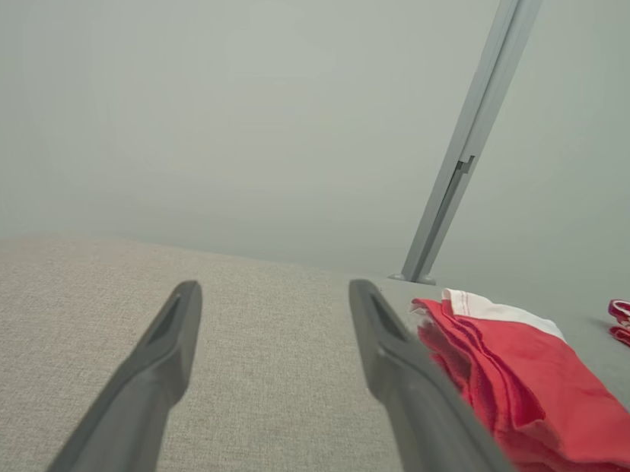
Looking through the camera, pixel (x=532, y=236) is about 81.7 cm away.
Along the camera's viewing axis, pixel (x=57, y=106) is 61.5 cm out.
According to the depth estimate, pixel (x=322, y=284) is 42.7 cm from the camera.
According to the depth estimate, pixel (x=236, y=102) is 65.1 cm from the camera.
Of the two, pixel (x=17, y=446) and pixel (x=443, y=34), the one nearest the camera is pixel (x=17, y=446).
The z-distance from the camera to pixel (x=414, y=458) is 6.4 cm.
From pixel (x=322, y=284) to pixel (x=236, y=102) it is 39.2 cm.
